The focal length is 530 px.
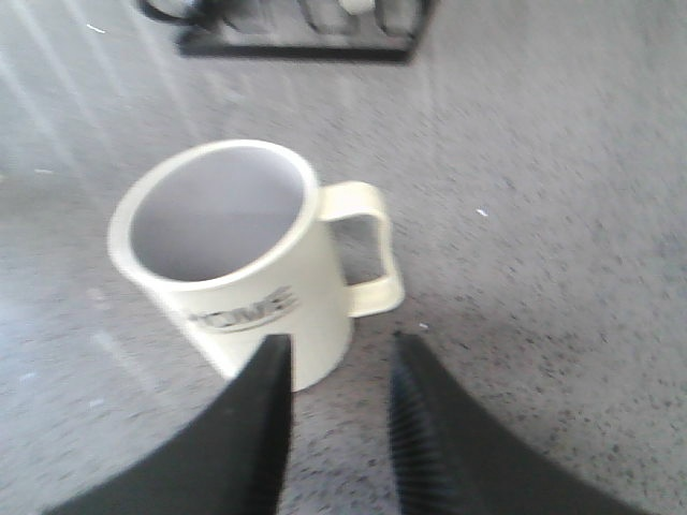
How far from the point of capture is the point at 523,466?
6.7 cm

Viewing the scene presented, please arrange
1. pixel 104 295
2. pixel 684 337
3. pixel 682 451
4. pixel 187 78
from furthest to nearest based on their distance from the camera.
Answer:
pixel 187 78
pixel 104 295
pixel 684 337
pixel 682 451

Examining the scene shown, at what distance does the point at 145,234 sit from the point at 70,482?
0.432 feet

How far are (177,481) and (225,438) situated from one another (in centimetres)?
1.2

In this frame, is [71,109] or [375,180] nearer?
[375,180]

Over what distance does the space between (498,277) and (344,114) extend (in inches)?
7.33

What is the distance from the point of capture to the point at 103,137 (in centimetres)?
43.0

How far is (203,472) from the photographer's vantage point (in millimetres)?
64

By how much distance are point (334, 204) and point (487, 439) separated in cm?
15.4

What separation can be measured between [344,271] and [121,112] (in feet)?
0.872

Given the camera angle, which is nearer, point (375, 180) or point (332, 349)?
point (332, 349)

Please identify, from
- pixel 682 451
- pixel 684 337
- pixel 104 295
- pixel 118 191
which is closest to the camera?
pixel 682 451

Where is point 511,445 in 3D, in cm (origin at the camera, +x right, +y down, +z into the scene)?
(2.3, 2.7, 7.3)

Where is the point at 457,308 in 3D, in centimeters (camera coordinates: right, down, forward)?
(6.1, 3.3, 27.6)

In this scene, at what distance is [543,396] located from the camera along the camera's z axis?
9.39 inches

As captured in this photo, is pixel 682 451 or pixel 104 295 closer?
pixel 682 451

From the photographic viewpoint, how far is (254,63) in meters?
0.461

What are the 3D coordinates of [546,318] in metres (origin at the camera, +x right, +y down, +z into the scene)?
(0.102, 0.036, 0.262)

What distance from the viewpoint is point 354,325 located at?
28.1 cm

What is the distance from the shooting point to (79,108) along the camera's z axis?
46.2 centimetres

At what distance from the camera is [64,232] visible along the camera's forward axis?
0.372 m

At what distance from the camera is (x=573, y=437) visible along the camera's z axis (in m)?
0.225

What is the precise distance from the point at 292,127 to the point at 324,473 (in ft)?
0.840
